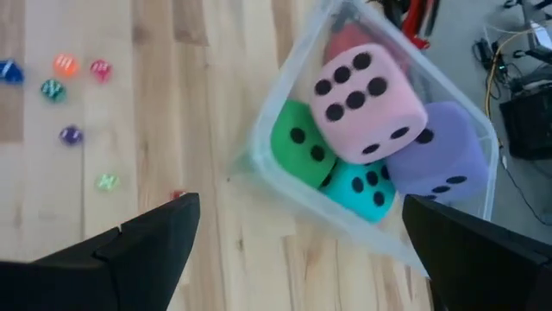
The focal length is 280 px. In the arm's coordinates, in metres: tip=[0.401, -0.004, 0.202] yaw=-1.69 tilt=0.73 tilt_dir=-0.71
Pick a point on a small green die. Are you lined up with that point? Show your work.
Small green die: at (53, 89)
Going straight down, the gripper lands at: (196, 215)
Gap right in the image ≈ -0.138 m
Gap up in the image ≈ 0.110 m
Image right, in the arm's axes = (cos(yaw), sin(yaw)) = (cos(-1.69), sin(-1.69)) = (-0.119, -0.993)
Image up, in the arm's axes = (-sin(yaw), cos(yaw)) = (0.993, -0.119)
Move = gap right * image right + gap up * image up = -0.138 * (-0.119, -0.993) + 0.110 * (0.993, -0.119) = (0.126, 0.124) m
Goal = tip + move = (0.401, -0.004) + (0.126, 0.124) = (0.527, 0.120) m
Length of the move = sqrt(0.126^2 + 0.124^2) = 0.177 m
Lined up (within 0.02 m)? 0.177 >= 0.02, so no
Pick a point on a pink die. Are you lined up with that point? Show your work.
Pink die: at (366, 107)
Going straight down, the gripper lands at: (196, 215)
Gap right in the image ≈ 0.098 m
Gap up in the image ≈ 0.082 m
Image right, in the arm's axes = (cos(yaw), sin(yaw)) = (cos(-1.69), sin(-1.69)) = (-0.119, -0.993)
Image up, in the arm's axes = (-sin(yaw), cos(yaw)) = (0.993, -0.119)
Move = gap right * image right + gap up * image up = 0.098 * (-0.119, -0.993) + 0.082 * (0.993, -0.119) = (0.070, -0.107) m
Goal = tip + move = (0.401, -0.004) + (0.070, -0.107) = (0.471, -0.111) m
Length of the move = sqrt(0.070^2 + (-0.107)^2) = 0.128 m
Lined up (within 0.02 m)? 0.128 >= 0.02, so no
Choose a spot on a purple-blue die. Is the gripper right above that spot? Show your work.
Purple-blue die: at (437, 168)
Going straight down, the gripper lands at: (196, 215)
Gap right in the image ≈ 0.178 m
Gap up in the image ≈ 0.041 m
Image right, in the arm's axes = (cos(yaw), sin(yaw)) = (cos(-1.69), sin(-1.69)) = (-0.119, -0.993)
Image up, in the arm's axes = (-sin(yaw), cos(yaw)) = (0.993, -0.119)
Move = gap right * image right + gap up * image up = 0.178 * (-0.119, -0.993) + 0.041 * (0.993, -0.119) = (0.020, -0.182) m
Goal = tip + move = (0.401, -0.004) + (0.020, -0.182) = (0.421, -0.186) m
Length of the move = sqrt(0.020^2 + (-0.182)^2) = 0.183 m
Lined up (within 0.02 m)? 0.183 >= 0.02, so no
